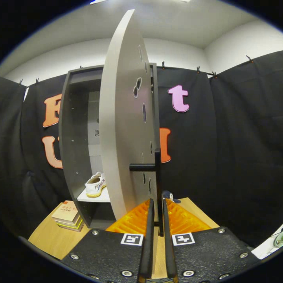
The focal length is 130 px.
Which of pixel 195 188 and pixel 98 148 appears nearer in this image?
pixel 98 148

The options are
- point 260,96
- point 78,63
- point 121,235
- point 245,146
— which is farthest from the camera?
point 78,63

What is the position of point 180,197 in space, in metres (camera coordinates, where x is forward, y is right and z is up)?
(0.911, 0.301, -0.518)

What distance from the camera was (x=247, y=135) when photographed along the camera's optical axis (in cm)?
67.8

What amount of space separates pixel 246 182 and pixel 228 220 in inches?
18.07

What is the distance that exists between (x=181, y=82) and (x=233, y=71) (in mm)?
482

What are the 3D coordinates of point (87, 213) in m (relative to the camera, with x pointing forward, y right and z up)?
(0.484, -0.269, -0.382)

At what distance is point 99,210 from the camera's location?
611mm

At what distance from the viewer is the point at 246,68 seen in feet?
1.801

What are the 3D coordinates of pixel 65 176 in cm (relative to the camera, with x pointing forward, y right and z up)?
(40.5, -28.7, -14.4)

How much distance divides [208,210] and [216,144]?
2.363 ft

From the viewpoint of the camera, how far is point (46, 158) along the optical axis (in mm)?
784

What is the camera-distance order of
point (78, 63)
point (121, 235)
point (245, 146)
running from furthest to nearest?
point (78, 63)
point (245, 146)
point (121, 235)

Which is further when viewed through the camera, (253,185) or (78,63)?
(78,63)

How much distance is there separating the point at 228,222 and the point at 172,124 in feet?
3.677

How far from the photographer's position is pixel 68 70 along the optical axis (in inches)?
14.98

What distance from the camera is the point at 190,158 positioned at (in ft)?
3.040

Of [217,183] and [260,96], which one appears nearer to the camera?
[260,96]

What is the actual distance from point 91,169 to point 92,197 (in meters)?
0.267

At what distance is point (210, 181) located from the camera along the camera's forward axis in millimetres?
934

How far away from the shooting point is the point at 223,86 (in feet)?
2.772

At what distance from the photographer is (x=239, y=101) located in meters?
0.711

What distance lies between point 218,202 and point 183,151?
2.206 ft
